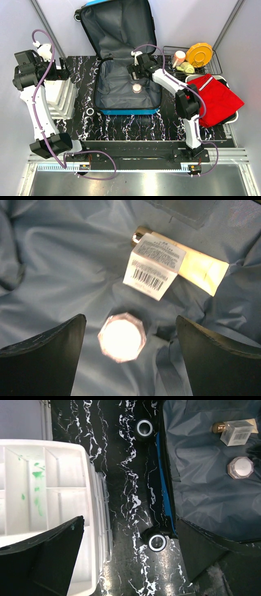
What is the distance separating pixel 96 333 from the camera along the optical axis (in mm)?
249

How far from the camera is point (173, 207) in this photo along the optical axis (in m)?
0.188

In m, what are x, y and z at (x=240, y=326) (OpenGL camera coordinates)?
(0.136, -0.033, -0.197)

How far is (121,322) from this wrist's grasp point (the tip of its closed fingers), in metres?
0.070

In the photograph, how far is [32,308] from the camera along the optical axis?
256 mm

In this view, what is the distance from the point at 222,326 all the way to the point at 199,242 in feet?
0.371

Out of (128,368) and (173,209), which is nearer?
(173,209)

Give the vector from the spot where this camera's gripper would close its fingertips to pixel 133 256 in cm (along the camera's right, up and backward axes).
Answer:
(0.3, 6.9, -3.2)

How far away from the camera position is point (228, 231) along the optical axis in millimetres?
190

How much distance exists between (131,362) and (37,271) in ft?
0.676

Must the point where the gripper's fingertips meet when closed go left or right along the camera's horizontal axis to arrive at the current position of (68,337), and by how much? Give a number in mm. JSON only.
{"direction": "left", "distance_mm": 42}

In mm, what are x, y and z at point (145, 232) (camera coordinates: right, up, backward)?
(19, 92, -218)

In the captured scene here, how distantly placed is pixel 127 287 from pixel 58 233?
0.448 ft

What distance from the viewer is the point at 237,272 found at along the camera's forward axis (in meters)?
0.220

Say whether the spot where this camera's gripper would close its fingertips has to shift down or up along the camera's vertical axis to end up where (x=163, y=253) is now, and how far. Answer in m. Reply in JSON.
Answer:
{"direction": "up", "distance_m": 0.074}

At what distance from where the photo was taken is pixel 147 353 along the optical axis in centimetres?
24.0

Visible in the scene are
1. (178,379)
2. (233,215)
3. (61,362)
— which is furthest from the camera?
(178,379)

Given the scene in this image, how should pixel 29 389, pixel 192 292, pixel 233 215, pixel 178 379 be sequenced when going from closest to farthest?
1. pixel 29 389
2. pixel 233 215
3. pixel 178 379
4. pixel 192 292

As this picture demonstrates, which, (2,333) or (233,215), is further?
(2,333)

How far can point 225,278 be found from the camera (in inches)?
9.10

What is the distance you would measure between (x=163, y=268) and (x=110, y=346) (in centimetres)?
12.7

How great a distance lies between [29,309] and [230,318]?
29.8cm

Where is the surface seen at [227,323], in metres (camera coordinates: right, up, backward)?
(0.122, -0.030, -0.202)

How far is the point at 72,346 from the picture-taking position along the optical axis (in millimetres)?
118

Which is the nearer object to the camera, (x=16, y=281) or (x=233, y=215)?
(x=233, y=215)

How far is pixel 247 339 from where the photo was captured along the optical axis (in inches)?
7.12
